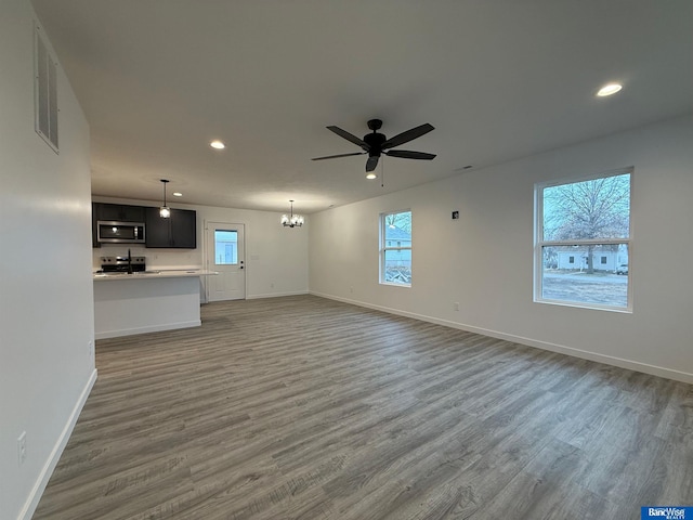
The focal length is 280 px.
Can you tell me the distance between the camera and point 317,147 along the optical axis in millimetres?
3500

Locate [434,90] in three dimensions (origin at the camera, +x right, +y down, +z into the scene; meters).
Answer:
(0.74, -1.43, 2.32)

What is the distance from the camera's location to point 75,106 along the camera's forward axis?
2.35 meters

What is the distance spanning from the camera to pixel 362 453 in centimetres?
182

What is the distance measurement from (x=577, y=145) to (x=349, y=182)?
130 inches

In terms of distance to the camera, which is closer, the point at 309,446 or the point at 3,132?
the point at 3,132

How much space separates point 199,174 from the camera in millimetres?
4629

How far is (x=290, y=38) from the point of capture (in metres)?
1.78

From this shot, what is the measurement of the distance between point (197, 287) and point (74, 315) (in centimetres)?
290

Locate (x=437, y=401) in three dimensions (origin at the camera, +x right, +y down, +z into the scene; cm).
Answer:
(82, 126, 246)

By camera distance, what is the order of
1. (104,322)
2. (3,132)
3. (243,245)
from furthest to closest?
1. (243,245)
2. (104,322)
3. (3,132)

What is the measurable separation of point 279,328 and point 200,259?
12.9ft

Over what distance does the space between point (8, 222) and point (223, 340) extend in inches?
129

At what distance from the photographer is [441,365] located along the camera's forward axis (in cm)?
323

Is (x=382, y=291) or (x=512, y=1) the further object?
(x=382, y=291)

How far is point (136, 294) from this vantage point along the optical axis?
14.7 ft

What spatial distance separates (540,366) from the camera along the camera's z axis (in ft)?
10.5

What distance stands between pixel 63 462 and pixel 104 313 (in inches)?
127

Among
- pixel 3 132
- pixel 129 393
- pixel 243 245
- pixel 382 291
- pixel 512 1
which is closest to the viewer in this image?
pixel 3 132

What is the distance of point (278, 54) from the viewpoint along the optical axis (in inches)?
75.3

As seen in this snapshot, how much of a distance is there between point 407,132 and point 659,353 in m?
3.54

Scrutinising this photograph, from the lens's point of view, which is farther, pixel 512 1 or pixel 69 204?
pixel 69 204

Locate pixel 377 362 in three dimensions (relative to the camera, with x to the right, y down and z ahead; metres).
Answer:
(0.37, 1.24, 3.34)
